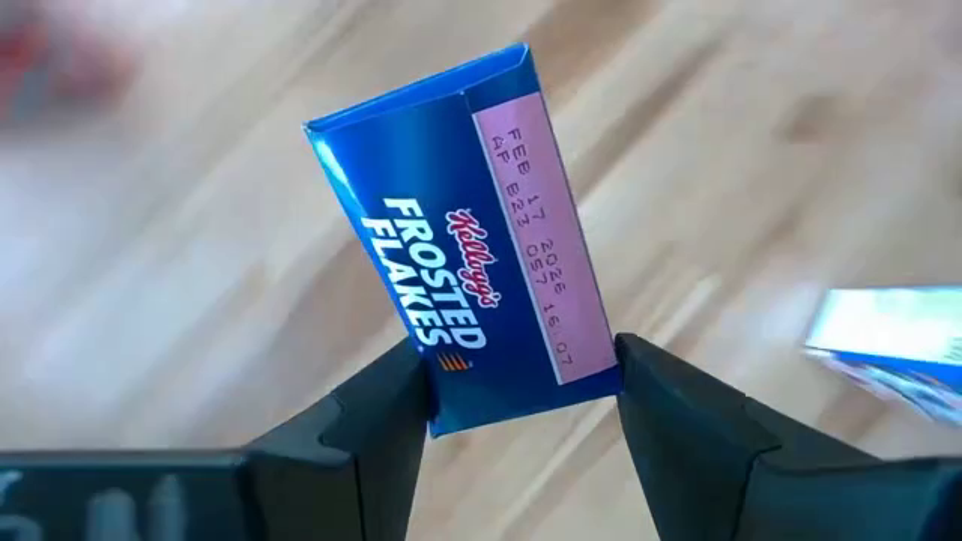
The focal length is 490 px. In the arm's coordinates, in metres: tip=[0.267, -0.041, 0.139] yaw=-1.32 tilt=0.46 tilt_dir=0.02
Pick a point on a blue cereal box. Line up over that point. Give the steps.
Blue cereal box: pixel (439, 157)
Going straight down, the gripper lands at: (529, 359)
Offset right in the picture ≈ -0.021 m
Offset up in the picture ≈ 0.036 m
Picture right, in the arm's axes = (cos(yaw), sin(yaw)) = (cos(-1.32), sin(-1.32)) = (0.248, -0.969)
Picture up, in the arm's axes = (-sin(yaw), cos(yaw)) = (0.969, 0.248)
Move = offset right × picture right + offset up × picture up = -0.021 × (0.248, -0.969) + 0.036 × (0.969, 0.248) = (0.030, 0.029) m
Target = tip + move = (0.267, -0.041) + (0.030, 0.029) = (0.297, -0.012) m
Length of the move = √(0.030² + 0.029²) = 0.042 m
Already lined up (within 0.02 m)? 0.042 ≥ 0.02, so no
